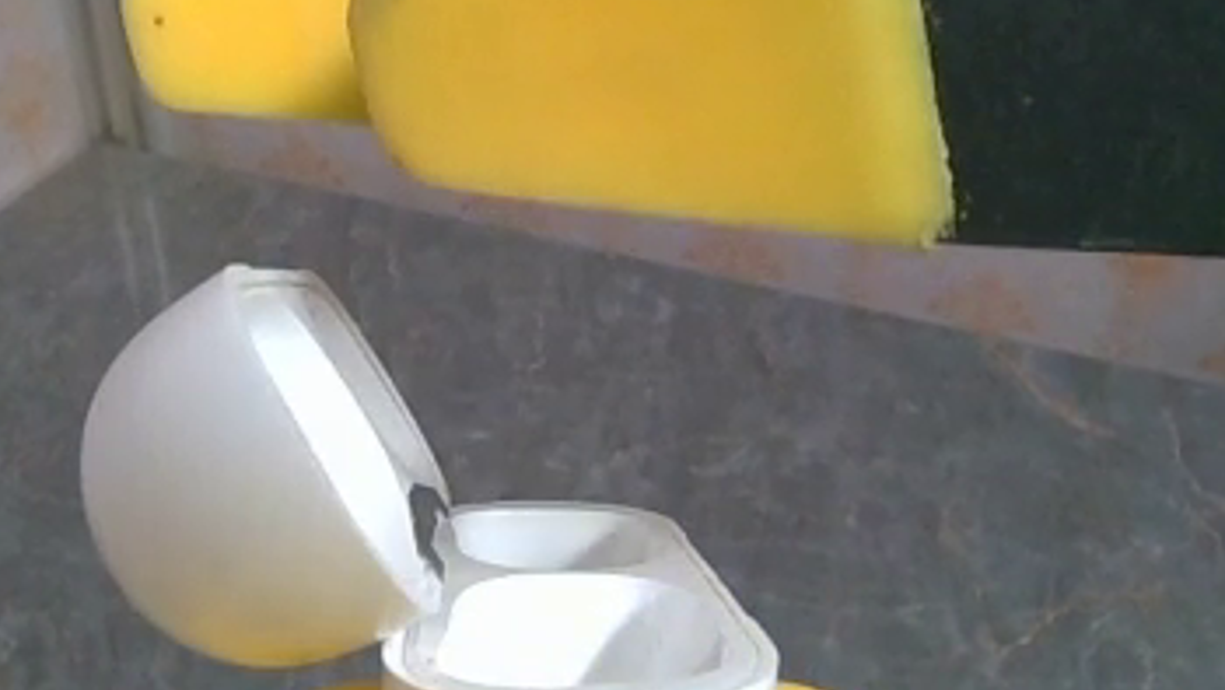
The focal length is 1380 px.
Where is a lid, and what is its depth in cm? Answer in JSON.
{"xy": [267, 495], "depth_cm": 6.4}
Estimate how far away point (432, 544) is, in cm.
7.3
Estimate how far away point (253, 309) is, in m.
0.069
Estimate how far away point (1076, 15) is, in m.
0.091
